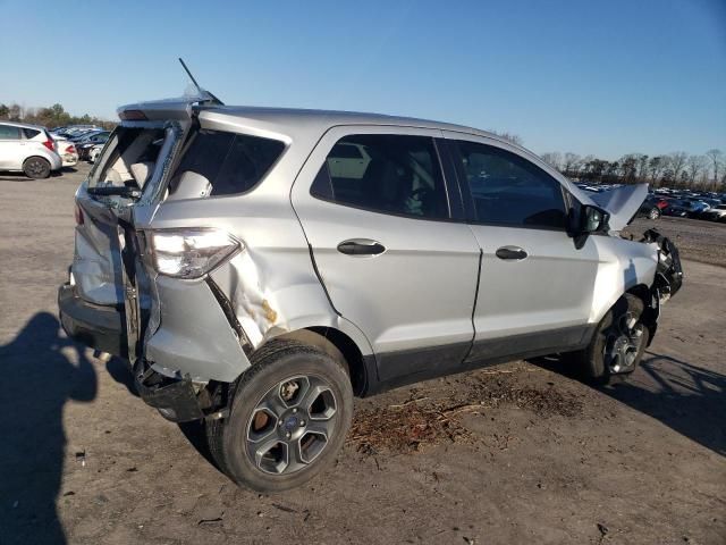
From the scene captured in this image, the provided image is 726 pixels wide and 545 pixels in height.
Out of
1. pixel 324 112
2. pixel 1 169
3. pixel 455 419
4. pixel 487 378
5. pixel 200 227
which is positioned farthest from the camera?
pixel 1 169

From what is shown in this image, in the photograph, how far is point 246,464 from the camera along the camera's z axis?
285 centimetres

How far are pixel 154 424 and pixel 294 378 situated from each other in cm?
126

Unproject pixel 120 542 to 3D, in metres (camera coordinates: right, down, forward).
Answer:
(-1.06, 1.18, 2.53)

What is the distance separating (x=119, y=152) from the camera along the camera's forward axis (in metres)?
3.77

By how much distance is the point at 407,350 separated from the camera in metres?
3.32

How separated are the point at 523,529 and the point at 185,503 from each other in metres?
1.67

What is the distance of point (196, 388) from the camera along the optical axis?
2.74m

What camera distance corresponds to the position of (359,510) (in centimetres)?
288

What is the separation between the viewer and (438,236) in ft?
10.8

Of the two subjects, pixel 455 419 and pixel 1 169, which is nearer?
pixel 455 419

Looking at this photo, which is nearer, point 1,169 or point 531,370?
point 531,370

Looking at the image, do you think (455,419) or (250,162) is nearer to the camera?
(250,162)

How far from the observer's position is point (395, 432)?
3.68 meters

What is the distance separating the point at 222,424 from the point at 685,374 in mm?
4320

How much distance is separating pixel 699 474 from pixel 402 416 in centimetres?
183

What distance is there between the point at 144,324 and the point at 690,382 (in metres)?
4.50

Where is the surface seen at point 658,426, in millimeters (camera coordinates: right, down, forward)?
(2092, 1088, 4078)

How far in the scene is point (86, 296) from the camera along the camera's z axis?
11.4 feet

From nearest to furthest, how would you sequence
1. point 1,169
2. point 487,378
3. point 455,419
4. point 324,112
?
1. point 324,112
2. point 455,419
3. point 487,378
4. point 1,169

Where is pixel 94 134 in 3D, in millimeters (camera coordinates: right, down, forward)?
(-15105, -7760, 32438)

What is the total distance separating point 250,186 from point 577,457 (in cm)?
255

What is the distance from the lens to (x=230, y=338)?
8.64ft
